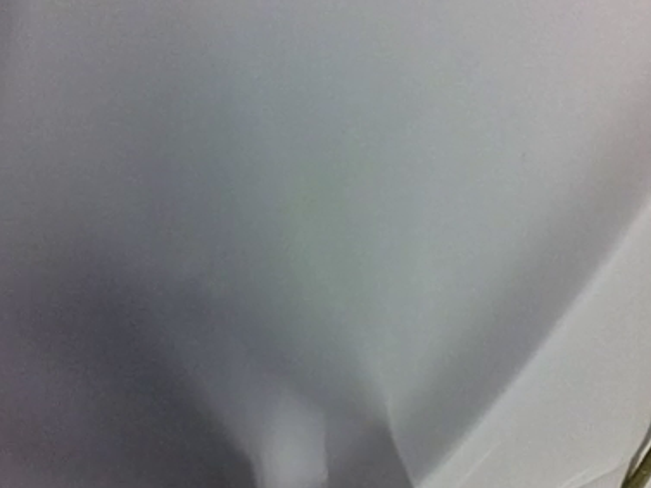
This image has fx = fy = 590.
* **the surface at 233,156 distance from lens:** 8.2 centimeters.
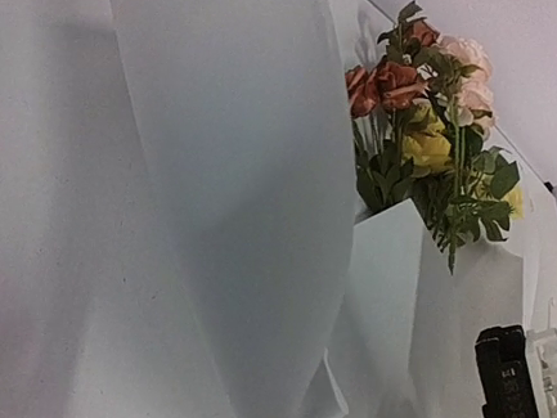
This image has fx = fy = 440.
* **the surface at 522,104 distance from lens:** 68.8 centimeters.
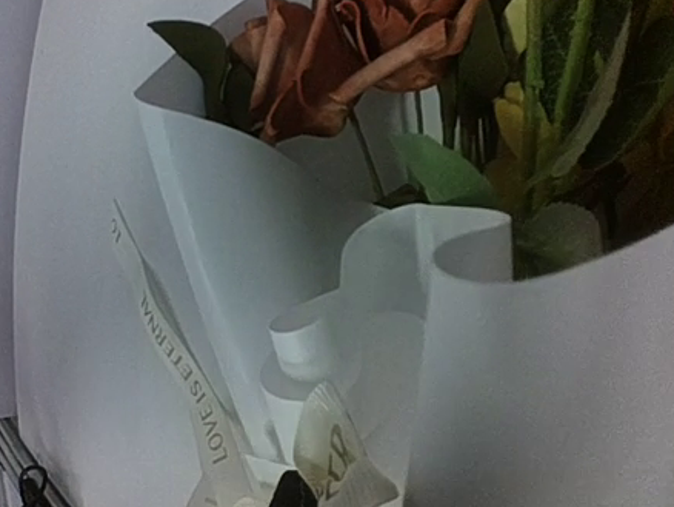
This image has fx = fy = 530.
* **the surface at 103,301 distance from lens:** 34.9 centimeters.
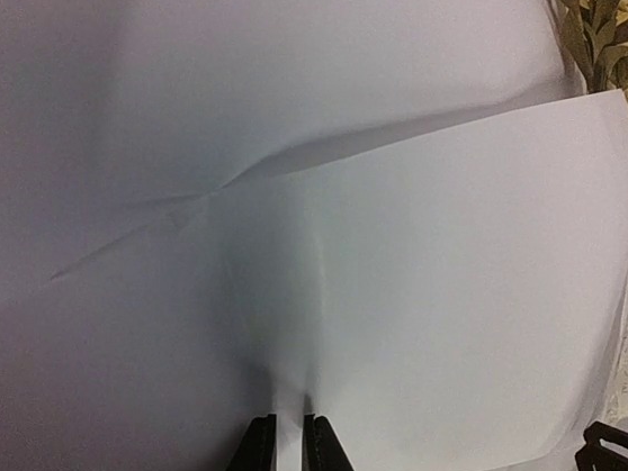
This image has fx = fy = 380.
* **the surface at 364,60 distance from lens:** 10.0 centimeters.
